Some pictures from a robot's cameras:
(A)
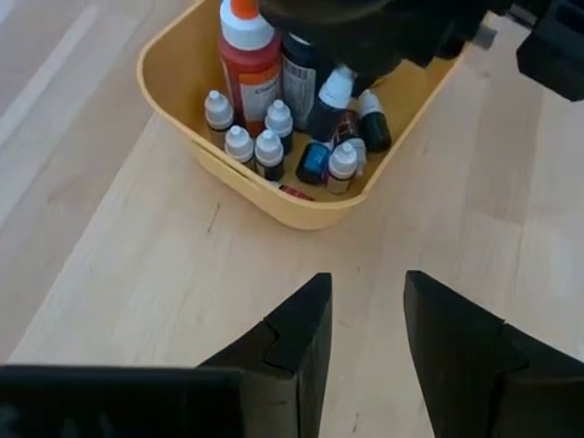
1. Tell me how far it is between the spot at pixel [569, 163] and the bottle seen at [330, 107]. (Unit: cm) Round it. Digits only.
22
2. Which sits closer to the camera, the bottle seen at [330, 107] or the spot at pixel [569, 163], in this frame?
bottle seen at [330, 107]
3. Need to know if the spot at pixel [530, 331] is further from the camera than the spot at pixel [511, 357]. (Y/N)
Y
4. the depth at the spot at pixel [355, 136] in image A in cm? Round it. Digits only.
27
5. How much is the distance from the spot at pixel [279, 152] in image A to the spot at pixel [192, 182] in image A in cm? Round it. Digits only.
7
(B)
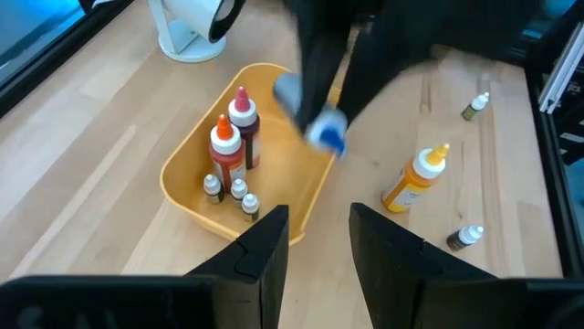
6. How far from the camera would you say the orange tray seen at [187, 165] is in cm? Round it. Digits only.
30
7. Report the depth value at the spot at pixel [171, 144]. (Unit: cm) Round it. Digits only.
38
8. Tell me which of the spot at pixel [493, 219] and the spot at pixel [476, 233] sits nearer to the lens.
spot at pixel [476, 233]
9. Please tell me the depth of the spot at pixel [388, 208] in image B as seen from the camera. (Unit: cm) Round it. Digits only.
36
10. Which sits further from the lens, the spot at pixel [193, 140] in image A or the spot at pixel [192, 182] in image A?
spot at pixel [192, 182] in image A
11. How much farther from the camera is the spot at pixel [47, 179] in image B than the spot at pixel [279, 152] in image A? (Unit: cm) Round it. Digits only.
8
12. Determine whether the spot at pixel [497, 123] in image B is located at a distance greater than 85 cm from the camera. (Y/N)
N
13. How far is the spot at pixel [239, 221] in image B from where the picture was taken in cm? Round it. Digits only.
33
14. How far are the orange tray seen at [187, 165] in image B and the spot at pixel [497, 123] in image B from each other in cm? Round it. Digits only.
47
